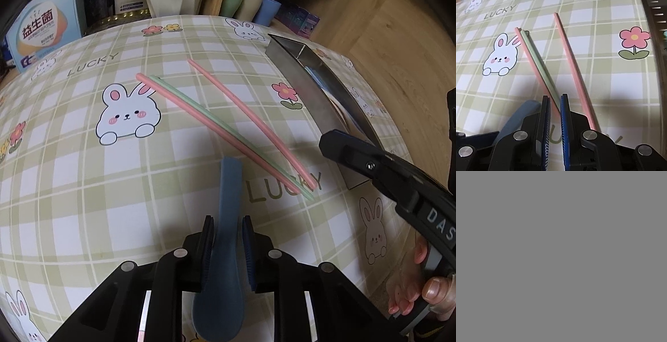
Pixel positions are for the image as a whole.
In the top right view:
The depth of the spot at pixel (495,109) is 22.5 cm.
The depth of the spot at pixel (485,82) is 25.6 cm.
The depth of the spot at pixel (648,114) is 15.8 cm.
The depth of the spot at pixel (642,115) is 16.0 cm.
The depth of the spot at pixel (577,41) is 23.5 cm.
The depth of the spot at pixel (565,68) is 21.9 cm.
